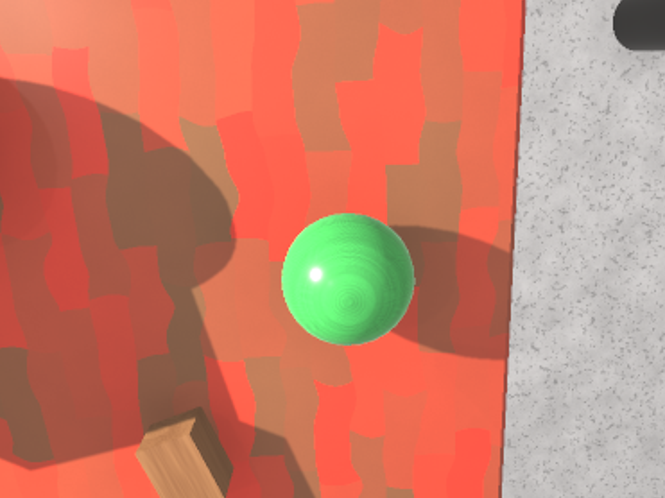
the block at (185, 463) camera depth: 25.3 cm
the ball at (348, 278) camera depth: 20.8 cm
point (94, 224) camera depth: 25.1 cm
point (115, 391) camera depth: 26.9 cm
